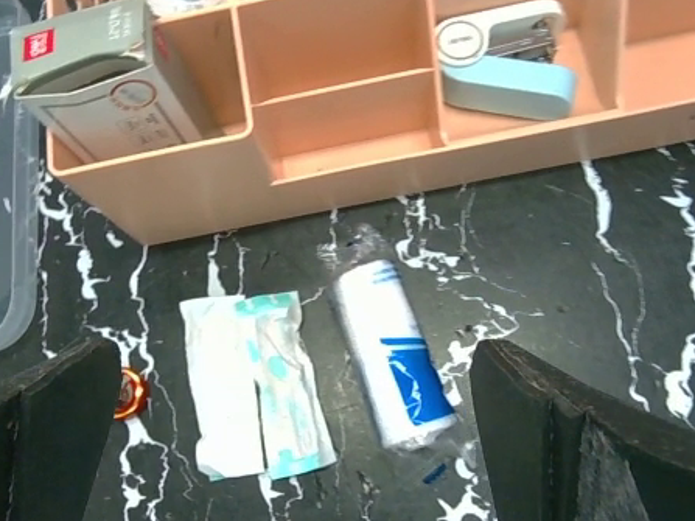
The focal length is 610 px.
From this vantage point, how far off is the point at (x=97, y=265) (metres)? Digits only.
0.322

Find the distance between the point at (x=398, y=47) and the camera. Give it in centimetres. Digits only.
29.1

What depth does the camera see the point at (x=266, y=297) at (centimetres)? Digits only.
29.8

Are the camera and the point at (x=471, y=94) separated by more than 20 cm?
Yes.

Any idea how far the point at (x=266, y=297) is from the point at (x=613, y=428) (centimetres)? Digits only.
22.5

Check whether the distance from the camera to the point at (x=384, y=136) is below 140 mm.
No.

